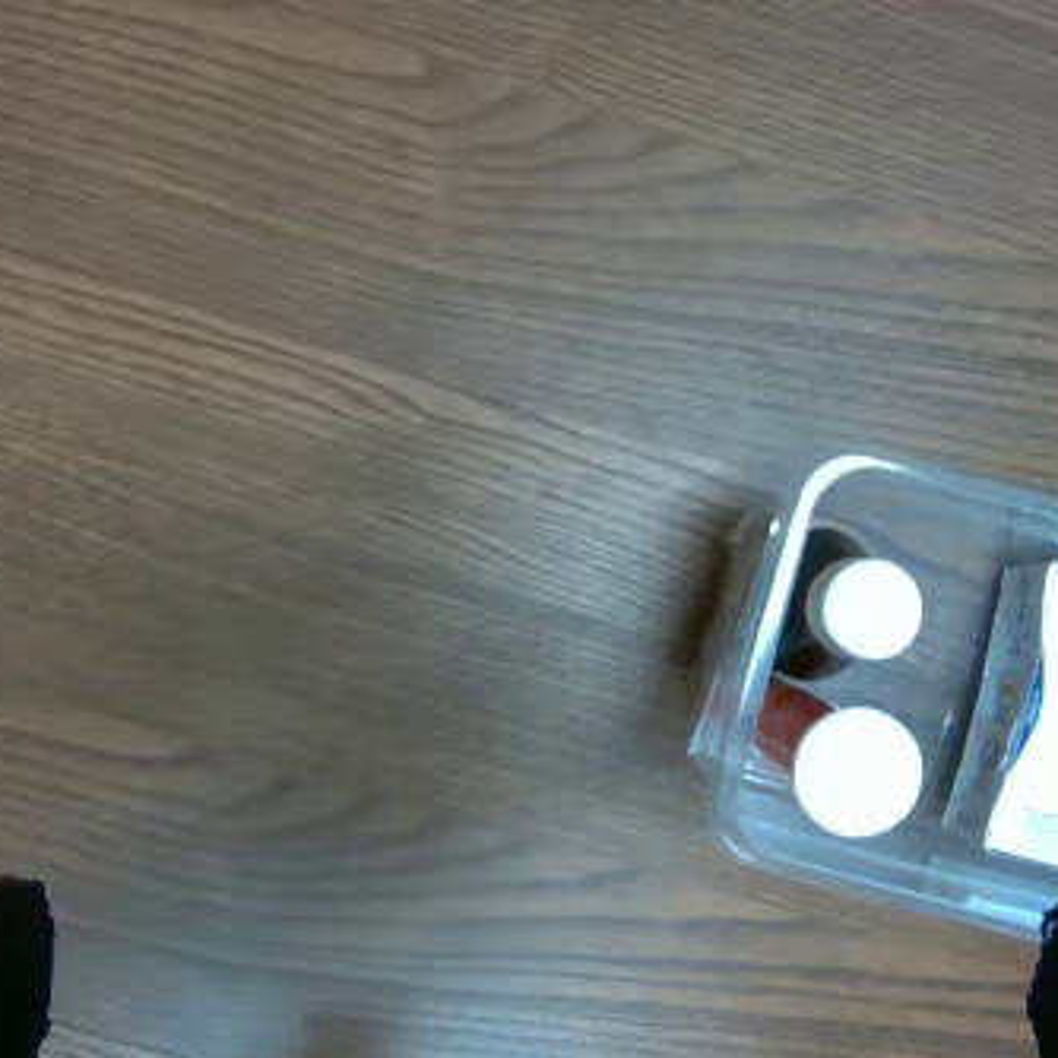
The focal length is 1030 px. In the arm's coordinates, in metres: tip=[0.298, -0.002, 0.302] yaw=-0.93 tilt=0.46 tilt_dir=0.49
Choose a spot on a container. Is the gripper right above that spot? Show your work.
Container: at (961, 527)
Spot straight below the gripper: (477, 660)
Offset right in the picture ≈ 0.196 m
Offset up in the picture ≈ 0.056 m
Picture right, in the arm's axes = (cos(yaw), sin(yaw)) = (cos(-0.93), sin(-0.93)) = (0.598, -0.802)
Picture up, in the arm's axes = (-sin(yaw), cos(yaw)) = (0.802, 0.598)
Move = offset right × picture right + offset up × picture up = 0.196 × (0.598, -0.802) + 0.056 × (0.802, 0.598) = (0.162, -0.124) m
Target = tip + move = (0.298, -0.002) + (0.162, -0.124) = (0.460, -0.126) m
Length of the move = √(0.162² + (-0.124)²) = 0.204 m
Lined up (within 0.02 m)? 0.204 ≥ 0.02, so no
